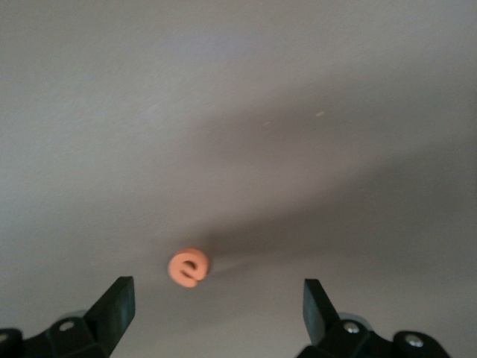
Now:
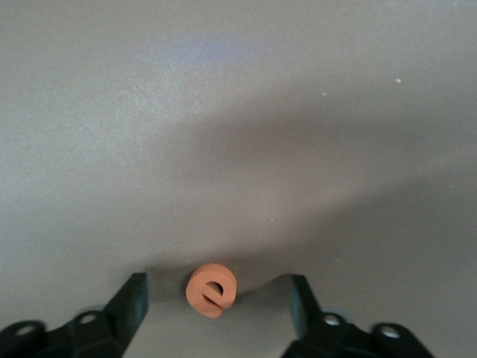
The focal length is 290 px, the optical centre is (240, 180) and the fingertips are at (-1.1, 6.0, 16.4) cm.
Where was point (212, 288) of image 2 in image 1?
[187, 266]
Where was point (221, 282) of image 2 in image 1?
[195, 261]
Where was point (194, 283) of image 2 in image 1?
[173, 262]
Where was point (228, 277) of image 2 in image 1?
[201, 257]
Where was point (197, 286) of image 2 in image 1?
[176, 265]
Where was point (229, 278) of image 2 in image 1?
[202, 258]
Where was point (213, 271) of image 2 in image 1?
[188, 253]
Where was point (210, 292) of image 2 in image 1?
[186, 269]
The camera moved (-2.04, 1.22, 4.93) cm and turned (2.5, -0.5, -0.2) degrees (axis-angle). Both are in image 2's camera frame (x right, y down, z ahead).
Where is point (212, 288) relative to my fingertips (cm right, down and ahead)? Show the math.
Match in image 1: (187, 266)
Lens distortion: small
Corrected for the turn = (187, 266) rotated by (-2.5, 0.5, 0.2) degrees = (189, 280)
Parallax in x = 189 - 212 = -23 px
Pixels from centre = 189 - 240 = -51 px
Depth = (focal length · move right - pixels from centre · move ahead) / parallax = (290 · (-2.04) - (-51) · 4.93) / (-23) = (-591.6 - (-251.43)) / (-23) = -340.17 / (-23) = 14.8 cm
Right of the camera = (x - centre x) · depth / focal length = (212 - 240) · 14.8 / 290 = -1.4 cm
Down from the camera = (y - centre y) · depth / focal length = (288 - 180) · 14.8 / 290 = 5.5 cm
From the fingertips = (right, down, depth) - fingertips = (-1.4, 5.5, 14.8) - (-1.1, 6.0, 16.4) = (-0.3, -0.5, -1.6) cm
Would the fingertips close on that exact spot? yes
